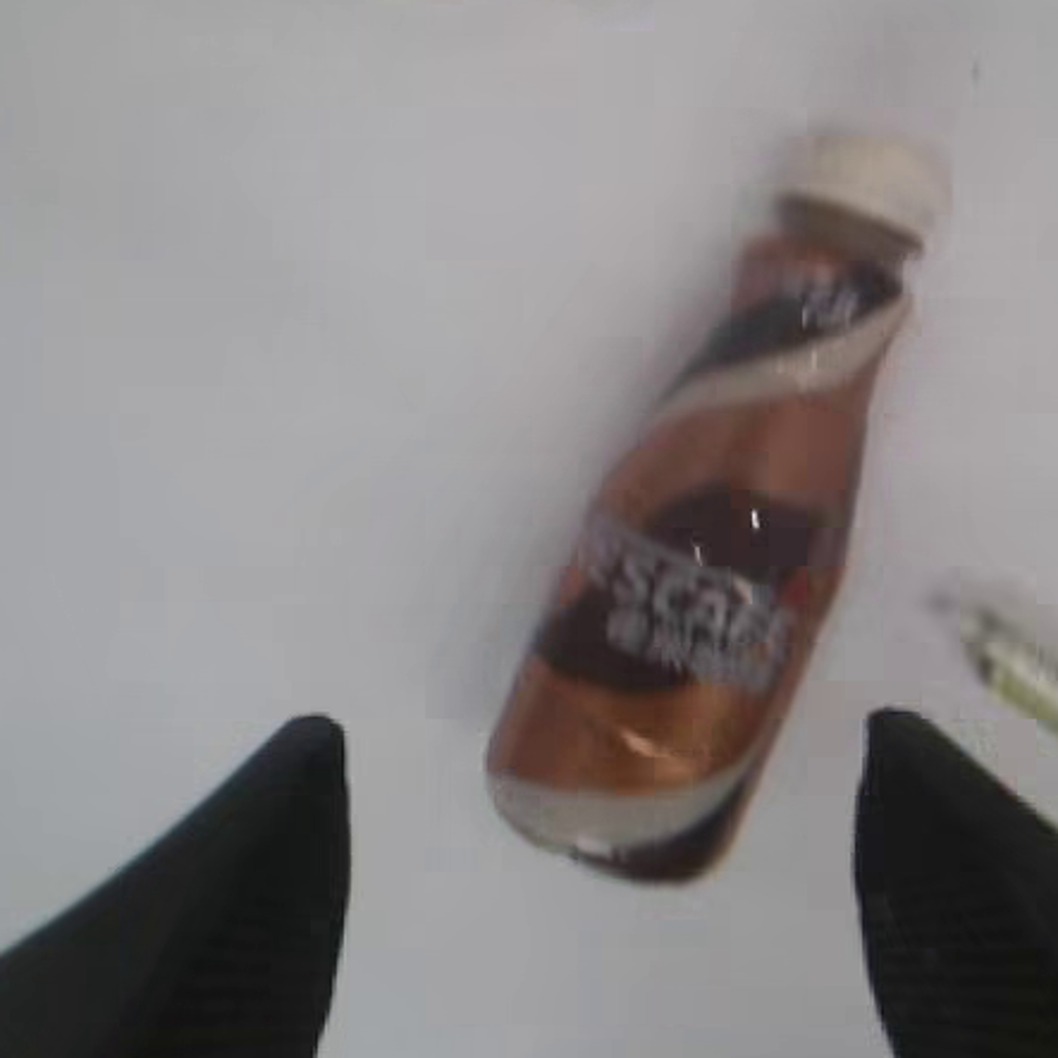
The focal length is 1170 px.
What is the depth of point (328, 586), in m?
0.299
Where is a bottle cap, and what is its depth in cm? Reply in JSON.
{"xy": [889, 180], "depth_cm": 23.6}
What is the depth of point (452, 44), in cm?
28.1
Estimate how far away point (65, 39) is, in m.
0.289
